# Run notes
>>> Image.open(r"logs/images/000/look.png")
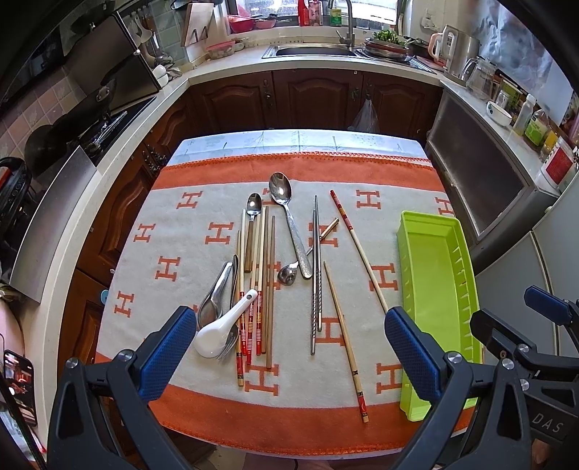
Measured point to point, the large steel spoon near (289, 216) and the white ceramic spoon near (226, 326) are 20 cm apart.
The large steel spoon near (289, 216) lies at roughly 37 cm from the camera.
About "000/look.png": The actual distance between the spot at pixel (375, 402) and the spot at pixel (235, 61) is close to 117 cm.
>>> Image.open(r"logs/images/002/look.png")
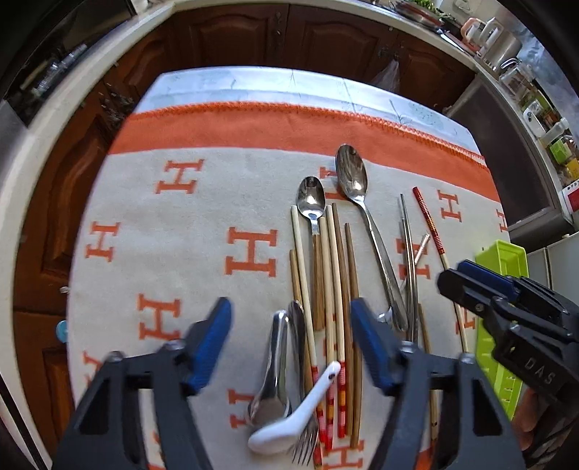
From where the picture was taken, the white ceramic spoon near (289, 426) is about 13 cm away.
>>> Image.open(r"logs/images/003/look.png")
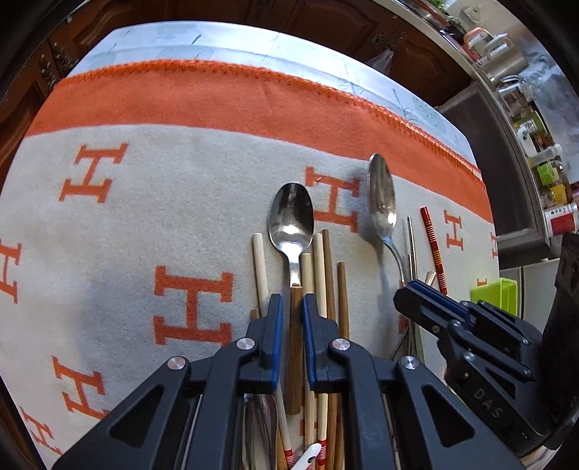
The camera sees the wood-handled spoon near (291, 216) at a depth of 13 cm.
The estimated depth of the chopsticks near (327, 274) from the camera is 14 cm.
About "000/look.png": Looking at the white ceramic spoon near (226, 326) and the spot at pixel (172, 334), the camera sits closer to the spot at pixel (172, 334).
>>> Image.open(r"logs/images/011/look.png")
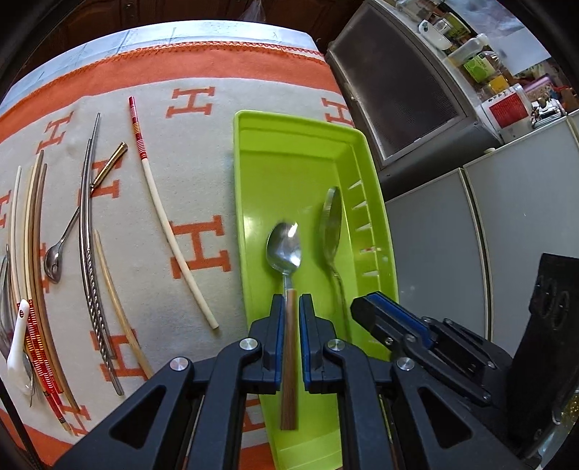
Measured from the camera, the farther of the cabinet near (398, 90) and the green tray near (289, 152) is the cabinet.
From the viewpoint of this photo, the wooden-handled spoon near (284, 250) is 17 cm away.
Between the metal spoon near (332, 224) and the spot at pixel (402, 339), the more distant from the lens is the metal spoon near (332, 224).
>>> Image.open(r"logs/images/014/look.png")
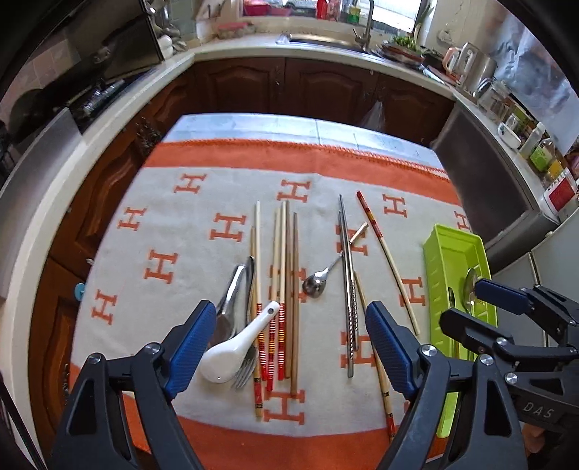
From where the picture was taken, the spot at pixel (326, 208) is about 33 cm away.
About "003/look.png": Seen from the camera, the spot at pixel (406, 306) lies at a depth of 13 cm.
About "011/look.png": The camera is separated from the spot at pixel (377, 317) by 13 cm.
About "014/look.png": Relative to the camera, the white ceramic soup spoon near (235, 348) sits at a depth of 20 cm.
